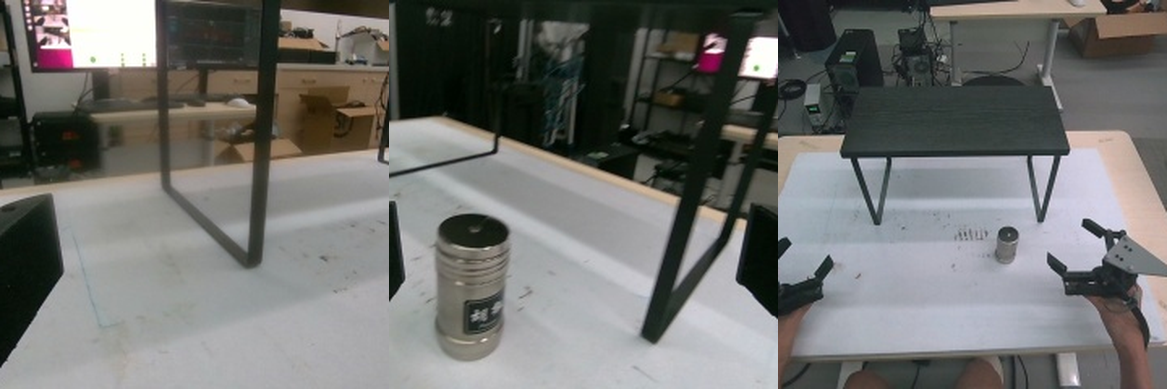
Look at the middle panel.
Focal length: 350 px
How big is the cylinder at <470, 285> along its longest side? Measure in cm. Roughly is fine.
9 centimeters

Would a 7 centimeters slot accommodate the cylinder at <470, 285> widthwise? (Y/N)
Y

